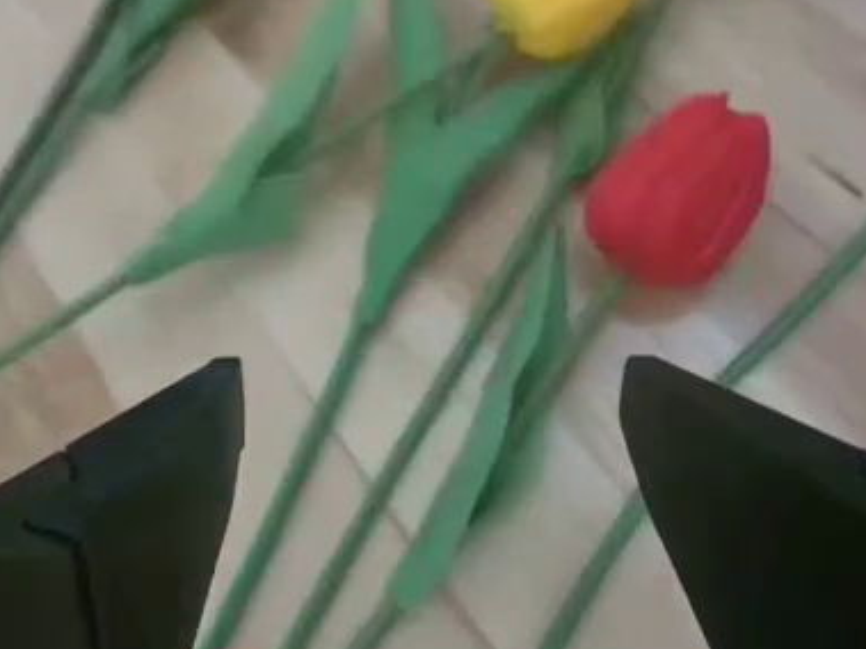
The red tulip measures 0.05 m across.
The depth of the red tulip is 0.16 m.
